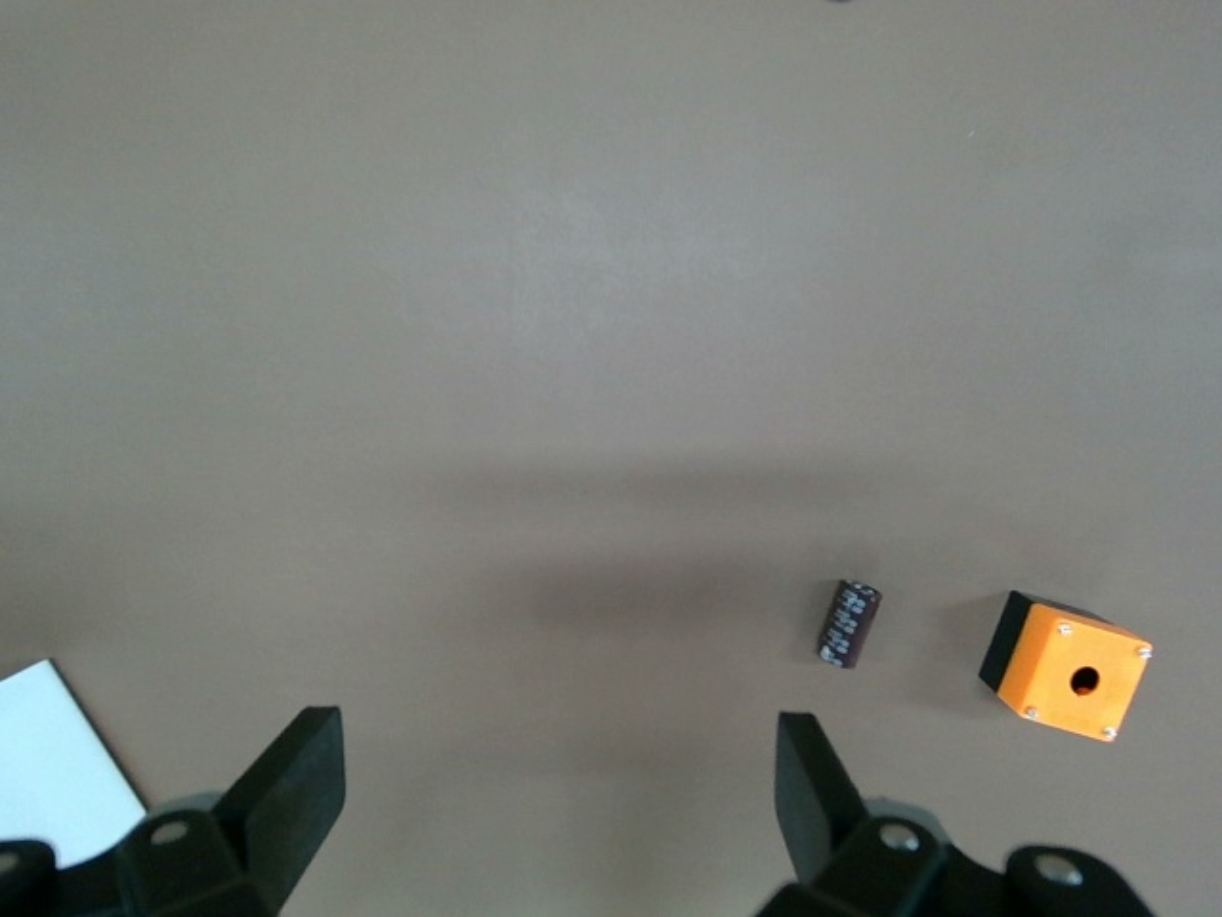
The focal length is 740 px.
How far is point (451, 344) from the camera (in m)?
0.546
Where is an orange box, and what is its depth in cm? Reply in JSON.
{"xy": [1070, 661], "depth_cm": 51.3}
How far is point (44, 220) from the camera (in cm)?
53.7
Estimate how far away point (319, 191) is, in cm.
53.1
